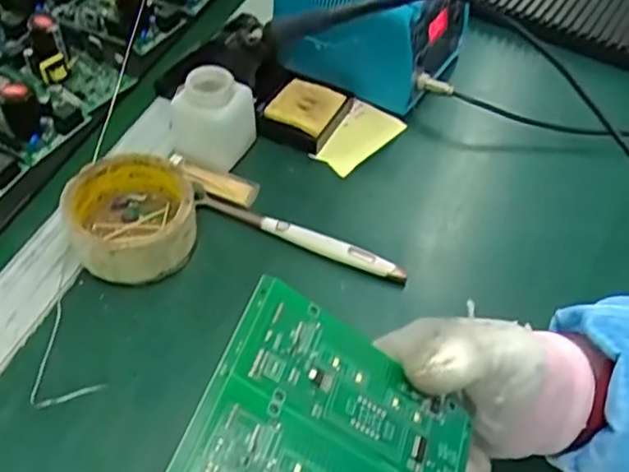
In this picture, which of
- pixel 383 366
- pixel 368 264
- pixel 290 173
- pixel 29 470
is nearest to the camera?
pixel 383 366

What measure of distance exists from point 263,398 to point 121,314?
0.223m

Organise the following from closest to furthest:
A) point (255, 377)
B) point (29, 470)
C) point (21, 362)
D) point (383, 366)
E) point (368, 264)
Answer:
point (255, 377), point (383, 366), point (29, 470), point (21, 362), point (368, 264)

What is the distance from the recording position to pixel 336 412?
0.253 metres

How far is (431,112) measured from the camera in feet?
1.983

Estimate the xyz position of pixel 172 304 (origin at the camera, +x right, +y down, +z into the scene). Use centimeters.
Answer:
(-9.9, 4.8, 44.8)

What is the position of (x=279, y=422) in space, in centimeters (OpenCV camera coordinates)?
(-1.3, 6.9, 23.8)

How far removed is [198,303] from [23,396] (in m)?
0.126

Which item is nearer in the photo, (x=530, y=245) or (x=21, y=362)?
(x=21, y=362)

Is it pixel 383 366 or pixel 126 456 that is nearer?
pixel 383 366

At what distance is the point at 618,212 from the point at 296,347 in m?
0.402

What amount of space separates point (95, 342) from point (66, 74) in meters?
0.298

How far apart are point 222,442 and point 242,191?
0.976ft

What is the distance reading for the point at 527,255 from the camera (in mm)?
537

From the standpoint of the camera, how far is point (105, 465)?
36.0 centimetres

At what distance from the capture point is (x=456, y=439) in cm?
28.1

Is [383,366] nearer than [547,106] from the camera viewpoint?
Yes

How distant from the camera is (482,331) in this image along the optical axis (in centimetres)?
28.3

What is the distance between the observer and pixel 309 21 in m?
0.602

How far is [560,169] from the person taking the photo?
605 mm

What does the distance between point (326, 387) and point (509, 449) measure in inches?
5.04

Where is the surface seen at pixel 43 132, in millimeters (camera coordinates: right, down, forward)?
(-227, -86, 538)

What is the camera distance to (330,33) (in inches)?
23.09
